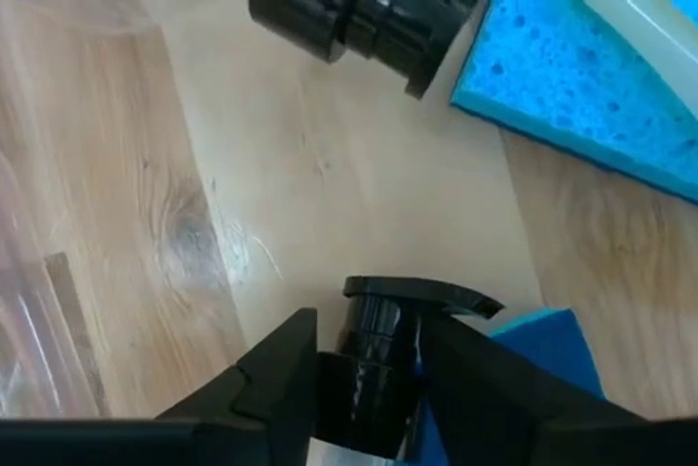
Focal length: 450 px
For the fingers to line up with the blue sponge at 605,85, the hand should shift 6.1 cm to the right.
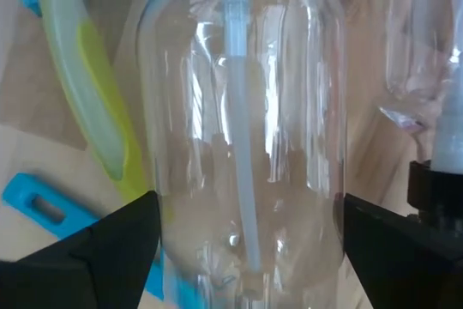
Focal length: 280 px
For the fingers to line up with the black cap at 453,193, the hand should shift 8.6 cm to the right.
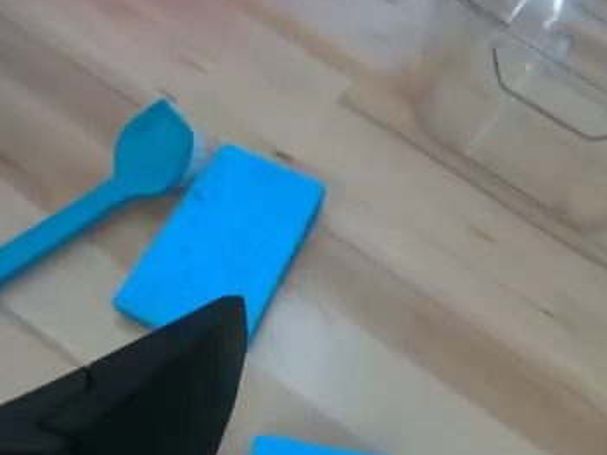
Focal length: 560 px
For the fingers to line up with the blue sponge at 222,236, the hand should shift 10.0 cm to the left.
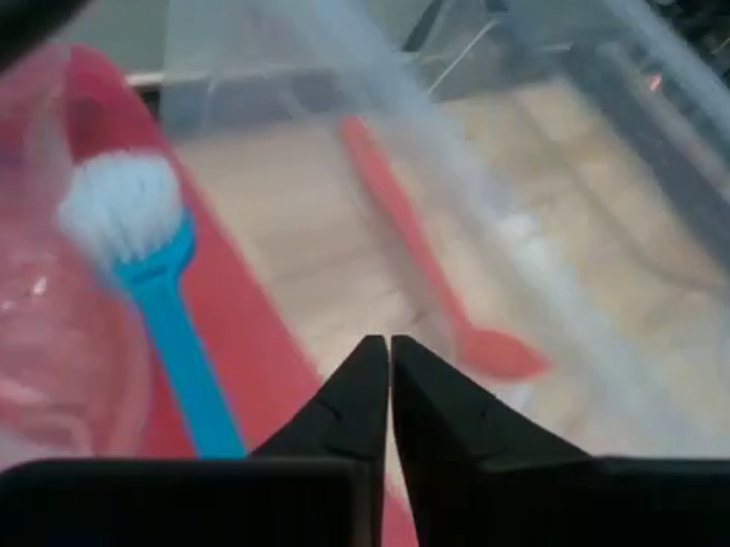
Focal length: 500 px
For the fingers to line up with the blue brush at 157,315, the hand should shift 7.3 cm to the left.
